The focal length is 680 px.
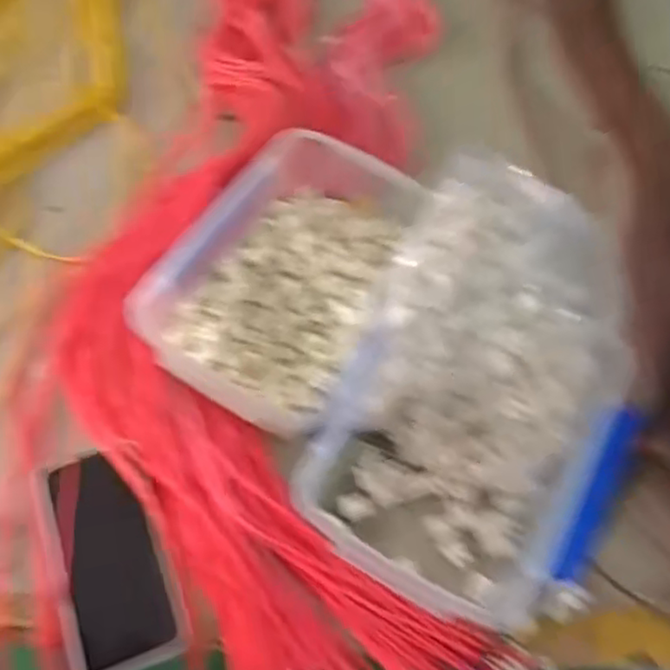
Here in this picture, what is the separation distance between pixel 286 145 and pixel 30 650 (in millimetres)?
451

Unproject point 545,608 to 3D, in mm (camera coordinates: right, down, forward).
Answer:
(155, 201, 499)

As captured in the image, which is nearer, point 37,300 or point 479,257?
point 479,257

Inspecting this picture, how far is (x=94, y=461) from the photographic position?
52.5cm

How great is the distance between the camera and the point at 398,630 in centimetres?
48.3

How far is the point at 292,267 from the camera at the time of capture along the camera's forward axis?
1.878 ft

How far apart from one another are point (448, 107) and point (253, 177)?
298 millimetres

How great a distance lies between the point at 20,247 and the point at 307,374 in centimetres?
31.1

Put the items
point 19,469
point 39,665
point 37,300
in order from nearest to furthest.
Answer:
1. point 39,665
2. point 19,469
3. point 37,300

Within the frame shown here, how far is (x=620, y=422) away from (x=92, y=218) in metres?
0.506

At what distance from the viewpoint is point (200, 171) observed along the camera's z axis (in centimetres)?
66.2

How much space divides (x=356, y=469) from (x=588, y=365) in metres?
0.200

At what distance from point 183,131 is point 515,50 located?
394 millimetres

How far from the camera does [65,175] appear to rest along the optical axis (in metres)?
0.673

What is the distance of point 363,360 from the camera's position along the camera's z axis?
1.696 feet

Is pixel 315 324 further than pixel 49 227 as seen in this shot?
No

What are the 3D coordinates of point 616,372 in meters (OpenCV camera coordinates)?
(0.221, 0.029, 0.531)

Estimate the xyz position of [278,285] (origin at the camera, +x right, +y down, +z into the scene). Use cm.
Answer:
(-4.8, -4.2, 57.0)

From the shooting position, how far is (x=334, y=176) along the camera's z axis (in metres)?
0.632

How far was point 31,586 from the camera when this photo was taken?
19.34 inches

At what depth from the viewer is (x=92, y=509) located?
1.691 feet

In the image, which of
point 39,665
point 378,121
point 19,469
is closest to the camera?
point 39,665

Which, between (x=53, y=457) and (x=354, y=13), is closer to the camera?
(x=53, y=457)
